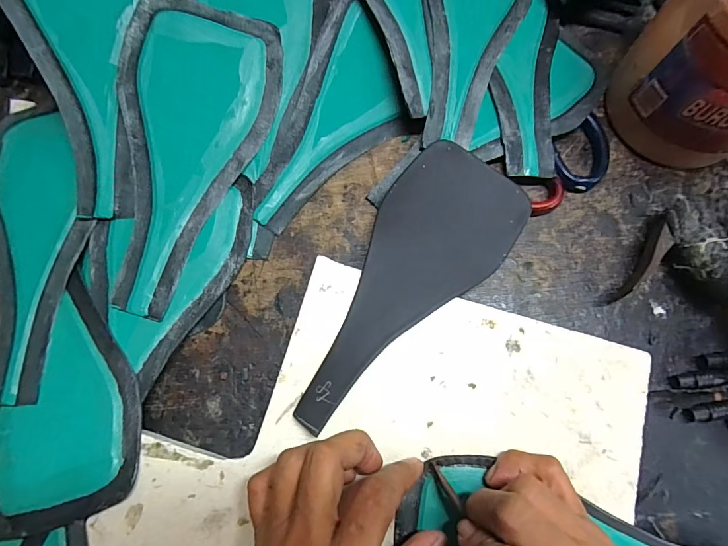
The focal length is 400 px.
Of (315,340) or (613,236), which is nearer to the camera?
(315,340)

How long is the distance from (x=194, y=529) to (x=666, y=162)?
0.405 meters

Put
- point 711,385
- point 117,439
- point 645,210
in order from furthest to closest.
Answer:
point 645,210 → point 711,385 → point 117,439

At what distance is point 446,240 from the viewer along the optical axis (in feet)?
0.883

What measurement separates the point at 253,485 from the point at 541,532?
14.2 cm

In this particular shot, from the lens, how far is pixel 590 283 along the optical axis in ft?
0.929

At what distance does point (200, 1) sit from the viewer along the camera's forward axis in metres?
0.281

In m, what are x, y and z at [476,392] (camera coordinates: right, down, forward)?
(0.069, 0.073, 0.244)

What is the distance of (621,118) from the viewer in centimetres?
30.3

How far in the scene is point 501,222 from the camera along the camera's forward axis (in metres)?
0.276

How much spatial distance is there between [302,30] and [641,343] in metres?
0.322

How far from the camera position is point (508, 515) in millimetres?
177

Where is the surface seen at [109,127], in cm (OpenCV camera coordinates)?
(-17.6, -10.1, 27.8)

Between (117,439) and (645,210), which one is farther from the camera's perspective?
(645,210)

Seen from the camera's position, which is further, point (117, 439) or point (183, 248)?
point (183, 248)

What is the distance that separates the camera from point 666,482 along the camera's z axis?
250 millimetres

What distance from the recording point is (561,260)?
0.288 m

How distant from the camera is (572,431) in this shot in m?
0.239

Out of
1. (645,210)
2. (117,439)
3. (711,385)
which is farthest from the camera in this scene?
(645,210)

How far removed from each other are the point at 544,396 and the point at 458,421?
0.179 feet

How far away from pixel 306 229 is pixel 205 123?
0.333 ft

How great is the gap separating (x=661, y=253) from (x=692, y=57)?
4.59 inches

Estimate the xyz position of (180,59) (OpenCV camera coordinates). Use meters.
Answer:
(-0.126, -0.147, 0.276)
